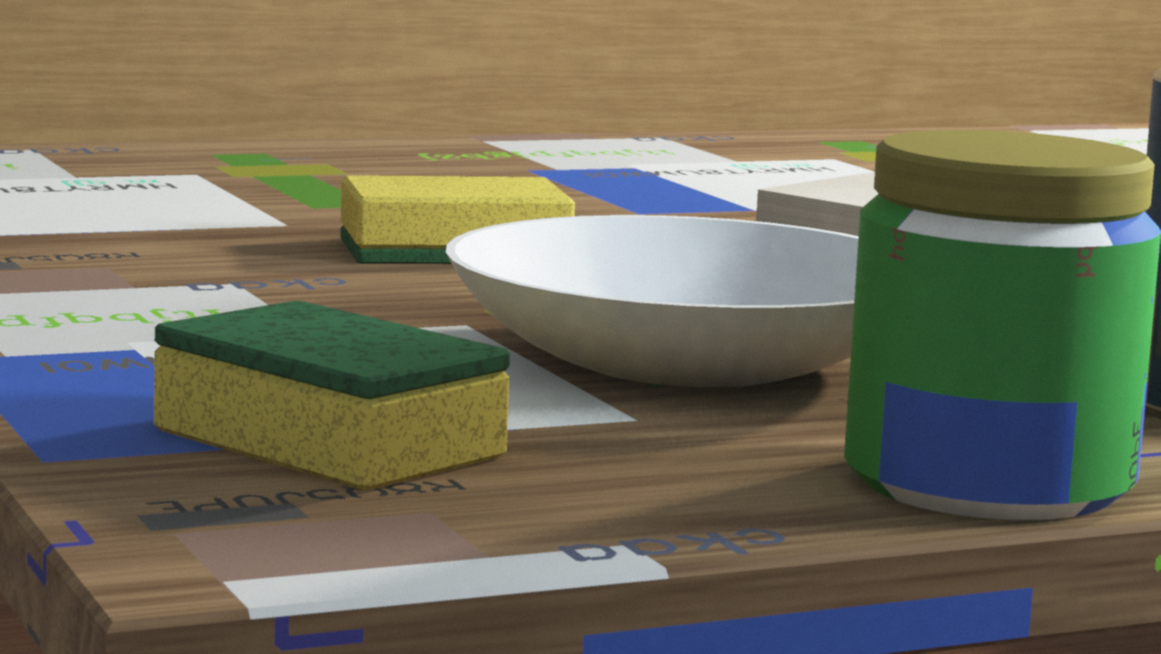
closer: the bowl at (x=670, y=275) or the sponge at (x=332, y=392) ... The sponge
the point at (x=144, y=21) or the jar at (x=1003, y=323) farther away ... The point at (x=144, y=21)
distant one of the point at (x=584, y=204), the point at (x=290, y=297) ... The point at (x=584, y=204)
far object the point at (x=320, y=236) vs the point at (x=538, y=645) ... The point at (x=320, y=236)
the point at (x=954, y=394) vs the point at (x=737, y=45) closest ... The point at (x=954, y=394)
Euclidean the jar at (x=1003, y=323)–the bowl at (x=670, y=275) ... 26 cm
